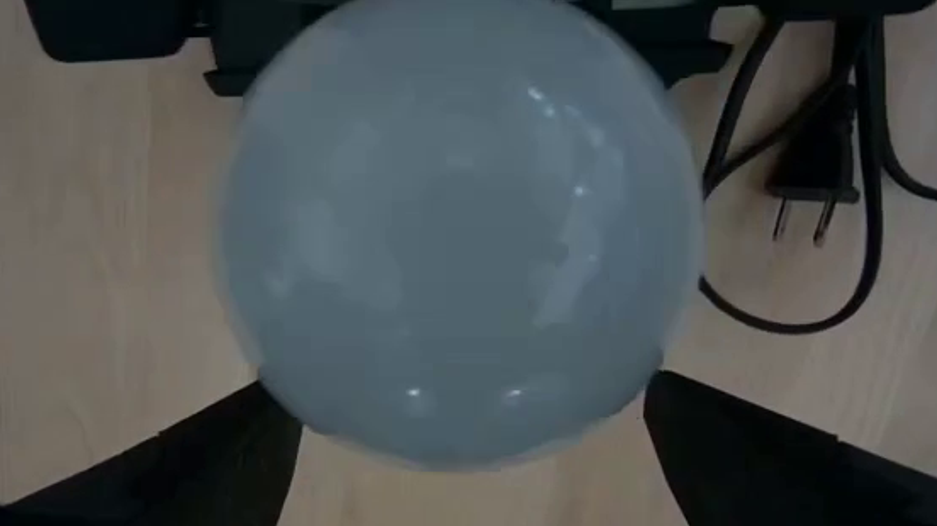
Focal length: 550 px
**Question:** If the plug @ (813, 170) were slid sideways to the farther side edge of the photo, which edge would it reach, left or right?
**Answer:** left

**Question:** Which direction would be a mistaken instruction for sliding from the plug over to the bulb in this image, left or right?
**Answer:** right

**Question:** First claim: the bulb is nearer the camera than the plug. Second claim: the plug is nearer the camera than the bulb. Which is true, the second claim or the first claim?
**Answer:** the first claim

